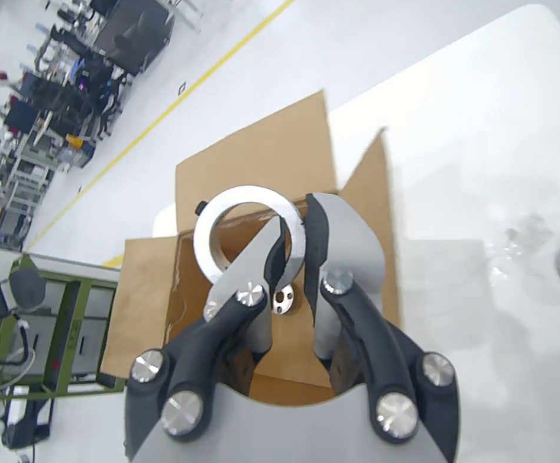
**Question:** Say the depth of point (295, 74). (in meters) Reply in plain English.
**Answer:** Point (295, 74) sits 1.673 m from the camera.

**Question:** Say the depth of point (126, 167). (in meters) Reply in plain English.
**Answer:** Point (126, 167) sits 3.119 m from the camera.

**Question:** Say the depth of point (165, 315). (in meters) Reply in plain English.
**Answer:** Point (165, 315) sits 0.446 m from the camera.

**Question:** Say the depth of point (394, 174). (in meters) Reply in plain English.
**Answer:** Point (394, 174) sits 0.423 m from the camera.

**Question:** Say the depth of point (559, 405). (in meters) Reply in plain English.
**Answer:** Point (559, 405) sits 0.248 m from the camera.

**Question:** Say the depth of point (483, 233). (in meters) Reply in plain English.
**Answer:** Point (483, 233) sits 0.327 m from the camera.

